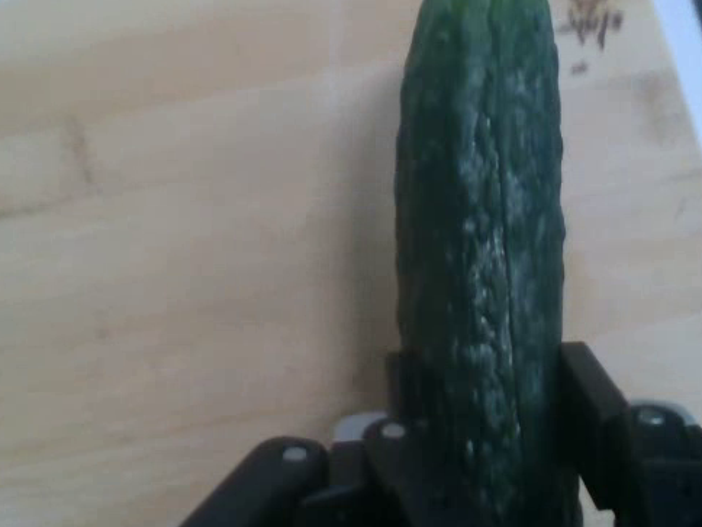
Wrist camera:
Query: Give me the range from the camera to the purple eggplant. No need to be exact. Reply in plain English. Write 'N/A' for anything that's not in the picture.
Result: N/A
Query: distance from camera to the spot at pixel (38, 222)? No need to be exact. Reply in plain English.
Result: Roughly 19 centimetres.
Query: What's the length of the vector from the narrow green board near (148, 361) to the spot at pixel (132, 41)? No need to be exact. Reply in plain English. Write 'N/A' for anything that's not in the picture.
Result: N/A
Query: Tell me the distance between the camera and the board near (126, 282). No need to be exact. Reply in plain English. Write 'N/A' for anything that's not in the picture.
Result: The camera is 19 centimetres from the board near (126, 282).
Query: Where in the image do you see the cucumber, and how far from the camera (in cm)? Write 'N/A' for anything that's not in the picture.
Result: (482, 224), 16 centimetres
